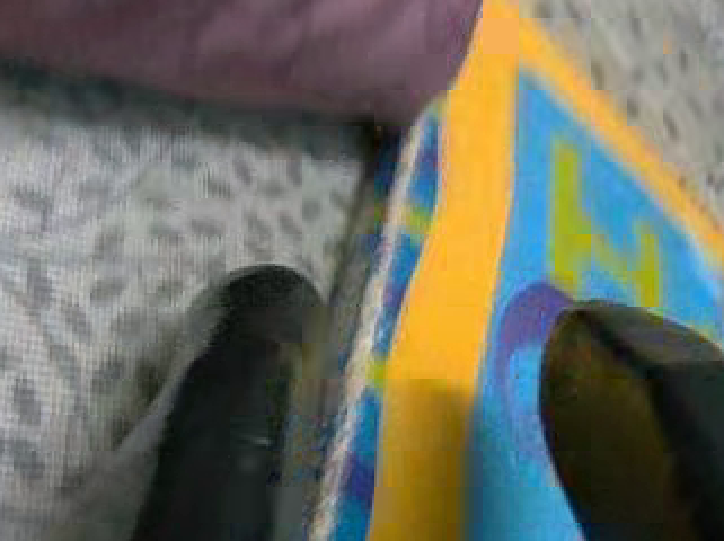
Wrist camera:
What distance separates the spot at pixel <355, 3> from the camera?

About 118 mm.

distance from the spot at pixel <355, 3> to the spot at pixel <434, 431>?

About 59 mm.

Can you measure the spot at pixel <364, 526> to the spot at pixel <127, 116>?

About 61 mm.

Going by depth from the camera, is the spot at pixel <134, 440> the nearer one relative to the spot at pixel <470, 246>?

Yes.

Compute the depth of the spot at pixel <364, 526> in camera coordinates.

About 112 mm.

